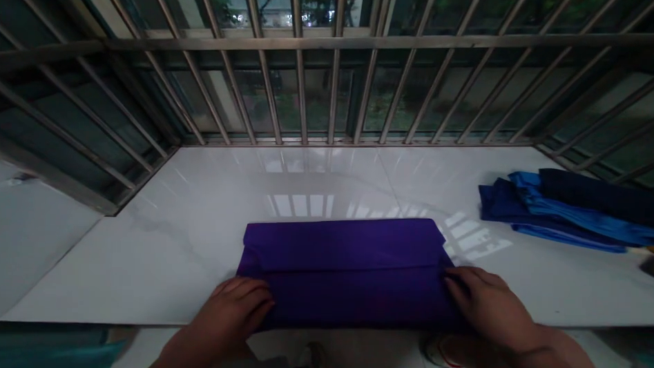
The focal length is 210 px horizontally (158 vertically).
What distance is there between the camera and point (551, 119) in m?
0.839

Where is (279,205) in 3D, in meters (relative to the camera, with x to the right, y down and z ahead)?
(-0.317, 0.184, 1.391)

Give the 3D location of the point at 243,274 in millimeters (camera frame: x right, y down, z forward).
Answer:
(-182, 255, 463)

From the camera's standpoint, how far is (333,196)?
1292mm

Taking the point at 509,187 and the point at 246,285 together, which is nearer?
the point at 246,285

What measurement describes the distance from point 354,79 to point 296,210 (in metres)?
1.052

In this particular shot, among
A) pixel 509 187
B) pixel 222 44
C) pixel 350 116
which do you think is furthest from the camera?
pixel 350 116

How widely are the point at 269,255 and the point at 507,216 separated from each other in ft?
1.977

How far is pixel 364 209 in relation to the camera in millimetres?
1392

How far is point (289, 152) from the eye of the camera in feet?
2.902

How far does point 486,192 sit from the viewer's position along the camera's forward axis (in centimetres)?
67.0

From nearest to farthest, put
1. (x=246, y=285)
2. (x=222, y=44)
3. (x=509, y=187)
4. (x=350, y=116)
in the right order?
(x=246, y=285) < (x=222, y=44) < (x=509, y=187) < (x=350, y=116)

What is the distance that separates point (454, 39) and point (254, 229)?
0.790m

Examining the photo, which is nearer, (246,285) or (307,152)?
(246,285)

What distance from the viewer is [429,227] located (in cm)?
54.5

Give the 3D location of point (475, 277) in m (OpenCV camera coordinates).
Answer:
(0.262, 0.219, 0.413)

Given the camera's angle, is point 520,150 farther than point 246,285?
Yes

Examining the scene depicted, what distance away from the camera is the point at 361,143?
0.847 meters

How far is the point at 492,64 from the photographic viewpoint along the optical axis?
1.991 feet

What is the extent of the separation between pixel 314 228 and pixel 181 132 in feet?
2.507

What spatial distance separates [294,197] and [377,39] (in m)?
1.019

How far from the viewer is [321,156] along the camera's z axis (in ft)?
2.991

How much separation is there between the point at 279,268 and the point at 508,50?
0.913 meters
